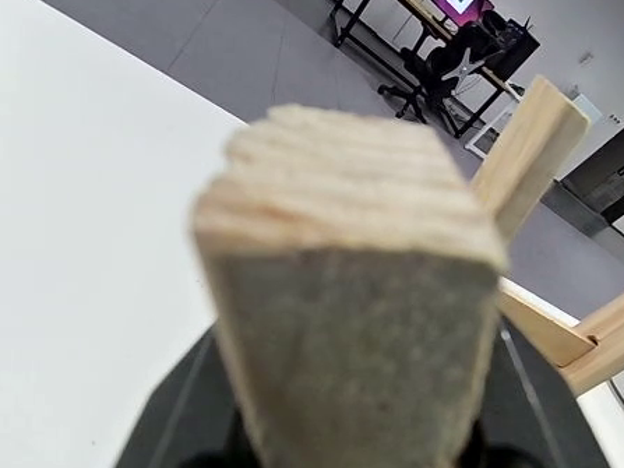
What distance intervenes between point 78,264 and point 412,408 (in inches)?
10.35

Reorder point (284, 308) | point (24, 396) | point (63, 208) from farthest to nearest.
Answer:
point (63, 208) > point (24, 396) > point (284, 308)

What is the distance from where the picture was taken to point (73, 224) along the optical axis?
0.283 meters

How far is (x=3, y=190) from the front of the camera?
270 mm

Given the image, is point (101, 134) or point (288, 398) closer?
point (288, 398)

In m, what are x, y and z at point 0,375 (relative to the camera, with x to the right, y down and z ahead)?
(-0.145, 0.066, 0.204)

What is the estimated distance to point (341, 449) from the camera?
5.7 cm

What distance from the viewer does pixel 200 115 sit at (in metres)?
0.455

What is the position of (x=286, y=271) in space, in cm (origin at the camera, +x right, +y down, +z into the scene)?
(-0.3, 0.4, 4.7)

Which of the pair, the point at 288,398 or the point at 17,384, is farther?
the point at 17,384

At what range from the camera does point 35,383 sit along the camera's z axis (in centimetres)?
21.0

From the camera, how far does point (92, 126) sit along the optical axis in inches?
13.86

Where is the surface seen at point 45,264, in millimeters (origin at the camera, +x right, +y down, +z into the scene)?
(-154, 18, 254)

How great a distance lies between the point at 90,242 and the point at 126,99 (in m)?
0.175

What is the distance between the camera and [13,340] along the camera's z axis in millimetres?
217

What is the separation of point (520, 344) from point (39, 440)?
0.217 meters

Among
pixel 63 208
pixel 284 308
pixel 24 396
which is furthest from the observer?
pixel 63 208

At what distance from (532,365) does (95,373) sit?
0.230 metres

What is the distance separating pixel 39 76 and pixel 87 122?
0.169ft

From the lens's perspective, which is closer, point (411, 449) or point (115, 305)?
point (411, 449)

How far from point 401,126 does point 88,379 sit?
0.222m

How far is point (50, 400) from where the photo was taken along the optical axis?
209 millimetres

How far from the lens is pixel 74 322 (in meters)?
0.241
